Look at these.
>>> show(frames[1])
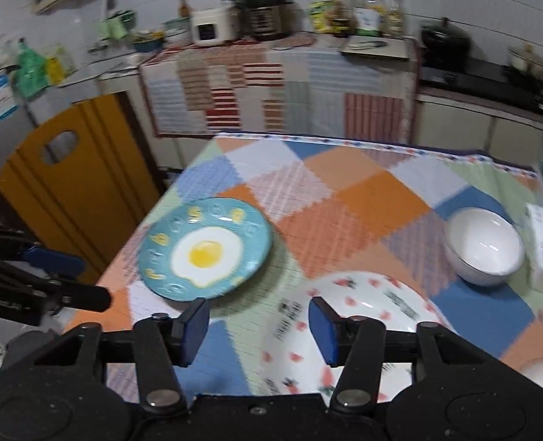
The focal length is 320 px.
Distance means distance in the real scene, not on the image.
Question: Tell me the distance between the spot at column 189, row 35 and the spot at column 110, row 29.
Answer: 2.1ft.

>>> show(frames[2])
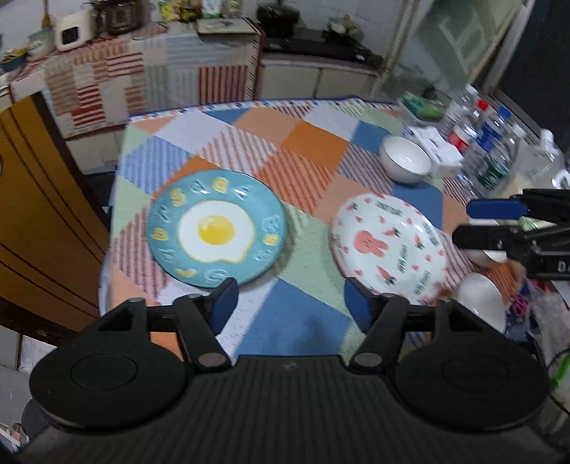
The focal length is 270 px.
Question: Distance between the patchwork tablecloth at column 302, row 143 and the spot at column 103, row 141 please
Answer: 3.9ft.

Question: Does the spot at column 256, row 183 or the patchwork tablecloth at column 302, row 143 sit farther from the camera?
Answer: The patchwork tablecloth at column 302, row 143.

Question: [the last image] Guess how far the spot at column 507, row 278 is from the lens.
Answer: 1.4ft.

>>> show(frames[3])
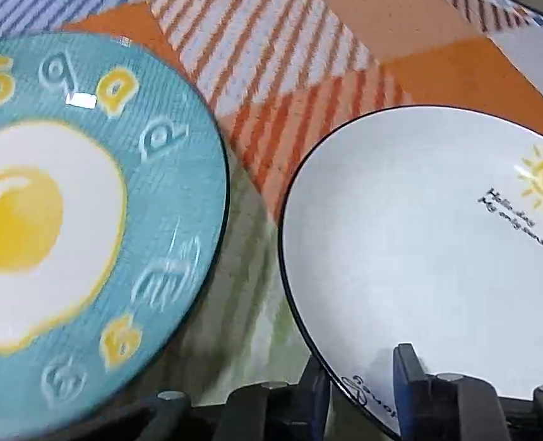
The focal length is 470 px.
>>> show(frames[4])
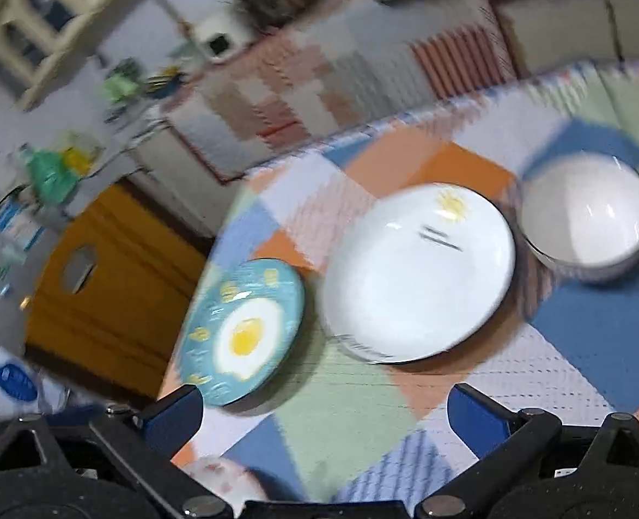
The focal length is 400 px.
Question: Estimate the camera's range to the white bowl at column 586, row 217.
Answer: 1.0ft.

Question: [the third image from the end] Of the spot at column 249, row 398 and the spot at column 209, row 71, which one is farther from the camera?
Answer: The spot at column 209, row 71.

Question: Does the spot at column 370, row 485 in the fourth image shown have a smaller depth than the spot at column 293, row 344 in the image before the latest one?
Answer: No.

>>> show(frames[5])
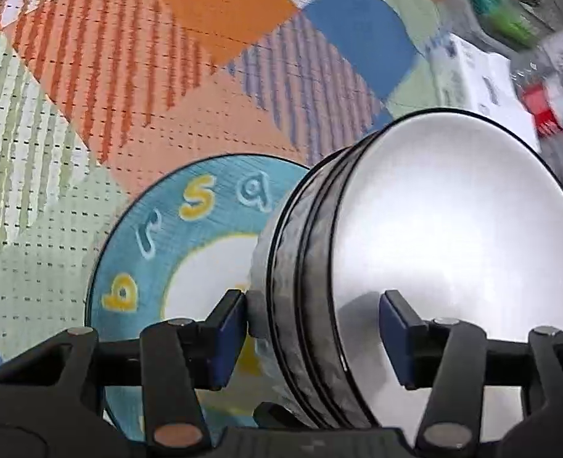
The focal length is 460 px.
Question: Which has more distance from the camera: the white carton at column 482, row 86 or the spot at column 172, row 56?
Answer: The white carton at column 482, row 86.

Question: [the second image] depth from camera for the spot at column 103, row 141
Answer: 3.6ft.

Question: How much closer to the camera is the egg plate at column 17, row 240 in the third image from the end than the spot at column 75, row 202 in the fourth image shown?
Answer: 6.5ft.

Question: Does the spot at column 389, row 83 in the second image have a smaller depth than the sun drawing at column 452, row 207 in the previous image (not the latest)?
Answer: No.

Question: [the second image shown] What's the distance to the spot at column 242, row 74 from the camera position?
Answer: 3.8ft.

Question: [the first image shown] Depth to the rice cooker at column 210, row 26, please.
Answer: 4.5ft.

